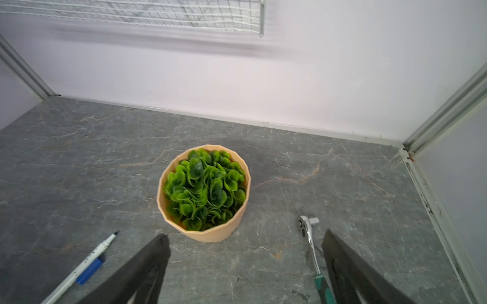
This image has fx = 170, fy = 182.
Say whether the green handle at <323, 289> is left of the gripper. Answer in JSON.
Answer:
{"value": false}
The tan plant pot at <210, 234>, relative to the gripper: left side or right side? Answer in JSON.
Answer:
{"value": "left"}
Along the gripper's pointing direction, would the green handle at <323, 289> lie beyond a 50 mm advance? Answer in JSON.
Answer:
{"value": true}
